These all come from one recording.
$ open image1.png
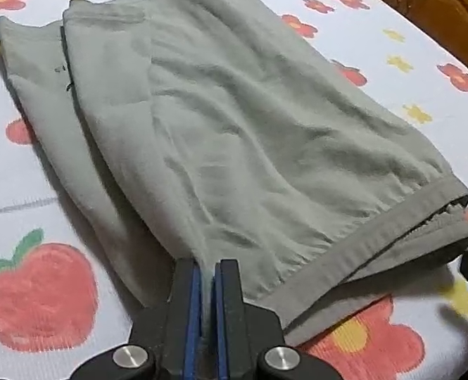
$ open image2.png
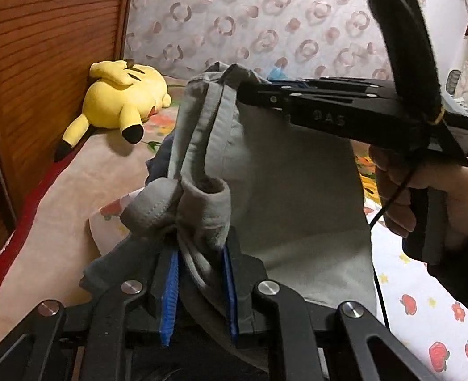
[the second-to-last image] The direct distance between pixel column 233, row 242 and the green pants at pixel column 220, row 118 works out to 7 cm.
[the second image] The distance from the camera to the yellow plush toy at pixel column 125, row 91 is 71 cm.
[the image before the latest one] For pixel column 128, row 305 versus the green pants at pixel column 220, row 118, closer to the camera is pixel column 128, row 305.
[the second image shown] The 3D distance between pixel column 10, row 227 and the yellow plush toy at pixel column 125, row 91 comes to 49 cm.
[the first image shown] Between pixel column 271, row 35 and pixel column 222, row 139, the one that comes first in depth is pixel column 222, row 139.
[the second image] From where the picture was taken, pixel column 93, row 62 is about 72 cm away.
